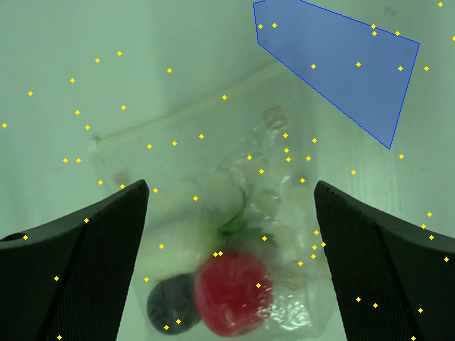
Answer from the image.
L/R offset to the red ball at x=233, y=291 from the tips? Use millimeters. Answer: Right by 4 mm
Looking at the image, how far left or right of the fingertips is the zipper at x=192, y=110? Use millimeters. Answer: Left by 41 mm
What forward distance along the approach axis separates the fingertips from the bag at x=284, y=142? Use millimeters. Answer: 120 mm
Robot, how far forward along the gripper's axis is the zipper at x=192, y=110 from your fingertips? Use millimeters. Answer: 163 mm
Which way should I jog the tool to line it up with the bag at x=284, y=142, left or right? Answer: Right
